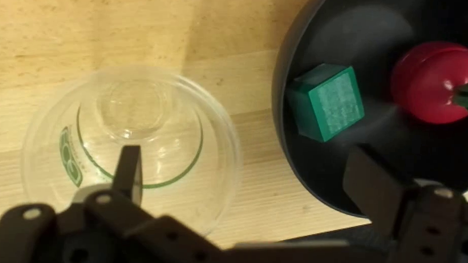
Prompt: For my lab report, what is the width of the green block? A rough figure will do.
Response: 44 mm

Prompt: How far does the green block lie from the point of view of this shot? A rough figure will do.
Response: 246 mm

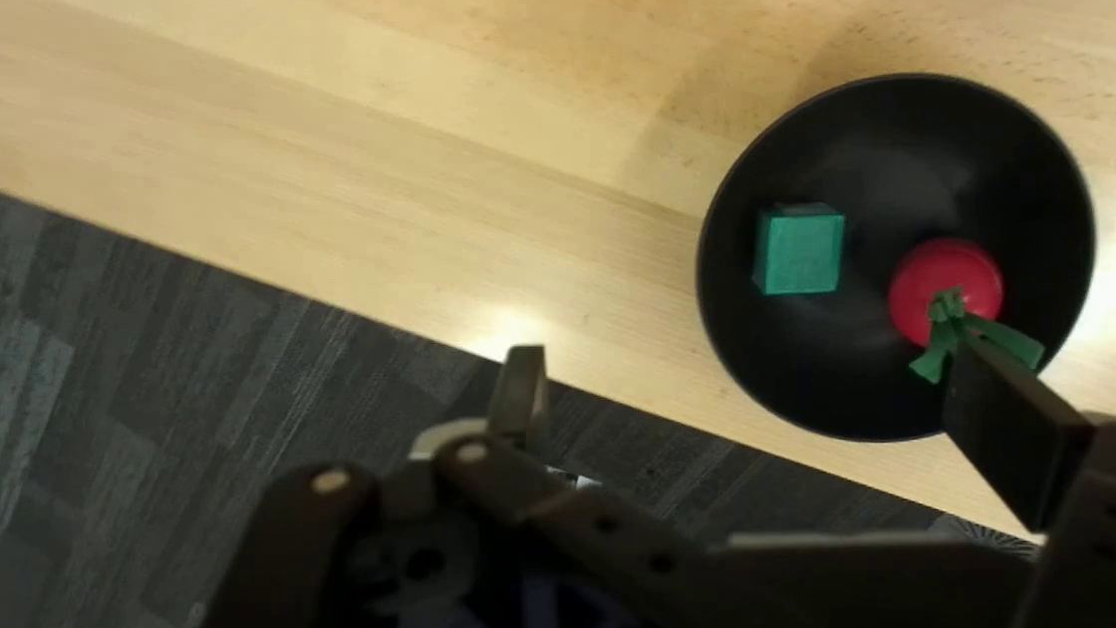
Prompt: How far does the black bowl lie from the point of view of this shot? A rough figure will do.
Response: 348 mm

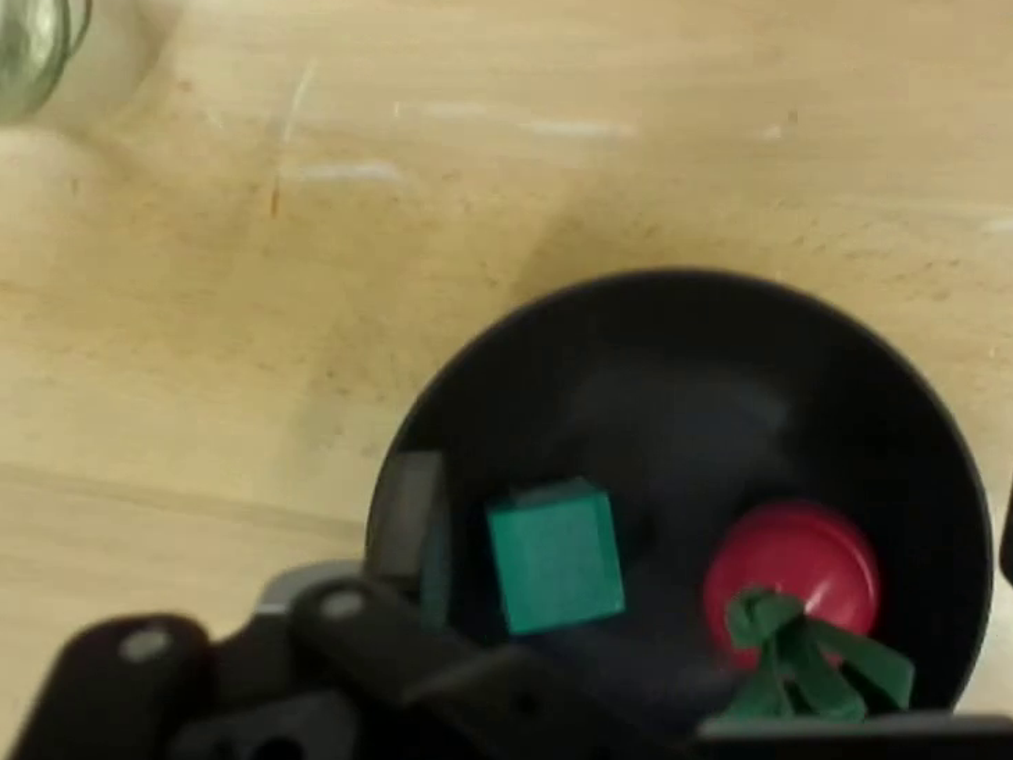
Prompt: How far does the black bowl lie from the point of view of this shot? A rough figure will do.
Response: 326 mm

